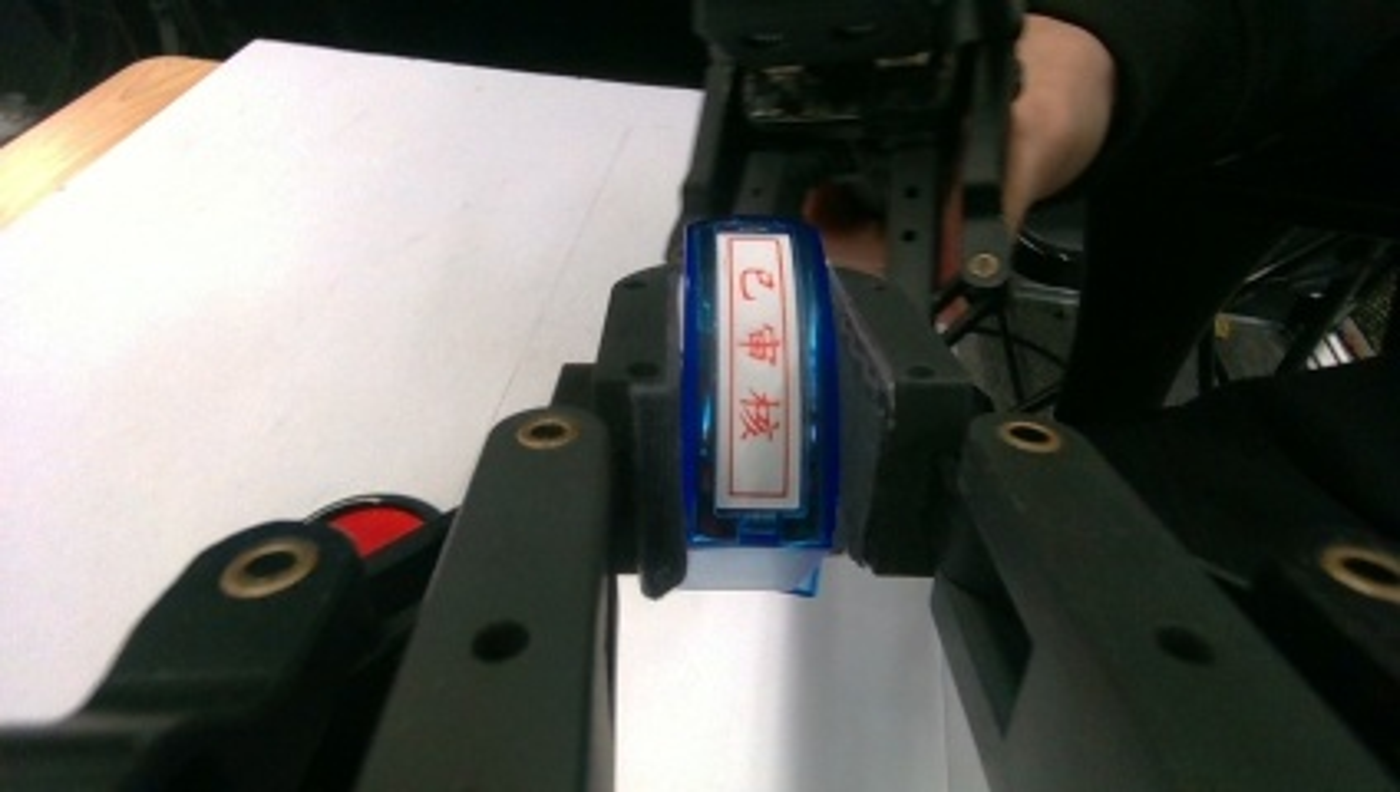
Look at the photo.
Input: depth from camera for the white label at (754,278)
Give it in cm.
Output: 10.6 cm
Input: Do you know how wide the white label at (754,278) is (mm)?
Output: 12 mm
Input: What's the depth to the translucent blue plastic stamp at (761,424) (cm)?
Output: 10.1 cm
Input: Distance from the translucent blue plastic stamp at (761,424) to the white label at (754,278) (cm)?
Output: 2.2 cm
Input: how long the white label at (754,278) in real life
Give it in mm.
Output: 41 mm
